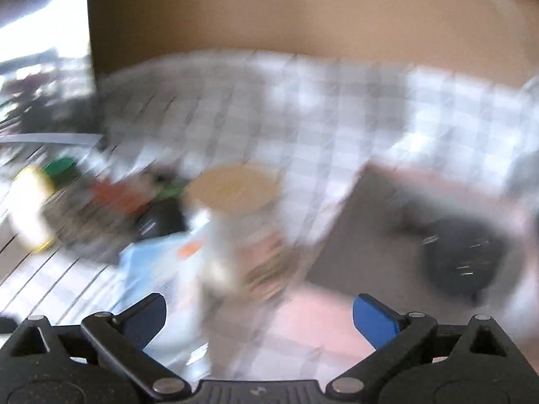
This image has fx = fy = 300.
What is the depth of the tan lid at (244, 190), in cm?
22.0
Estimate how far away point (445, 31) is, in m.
0.24
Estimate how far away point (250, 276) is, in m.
0.24
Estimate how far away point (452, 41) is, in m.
0.24
